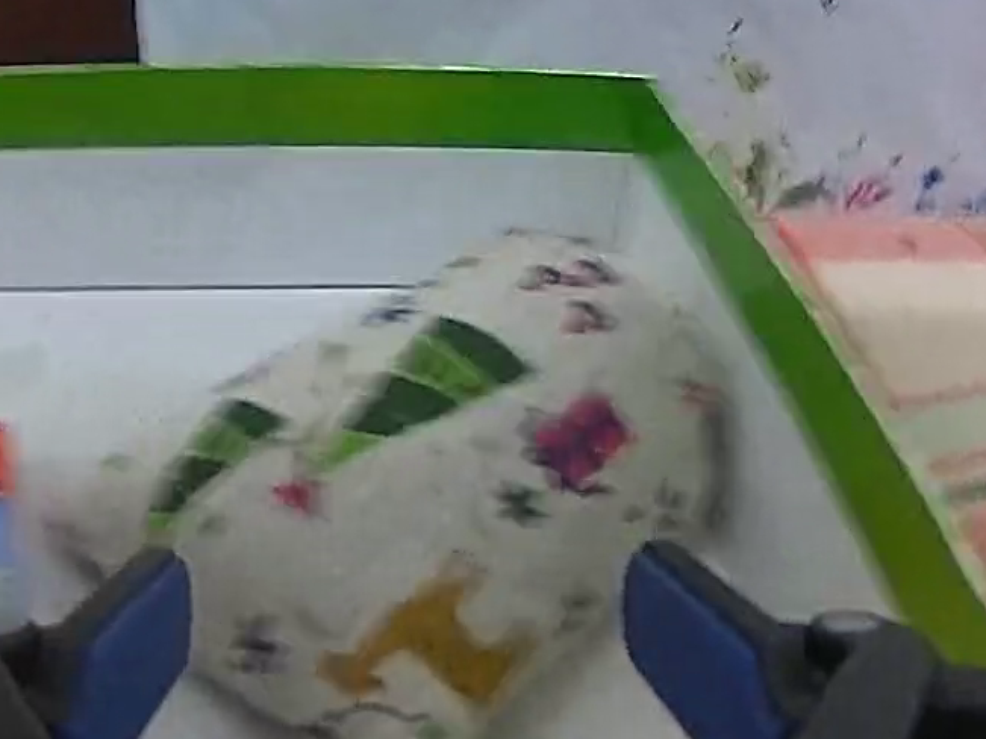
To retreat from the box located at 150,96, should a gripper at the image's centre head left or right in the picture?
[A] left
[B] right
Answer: [B]
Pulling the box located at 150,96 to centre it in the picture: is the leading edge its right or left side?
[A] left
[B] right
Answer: [B]
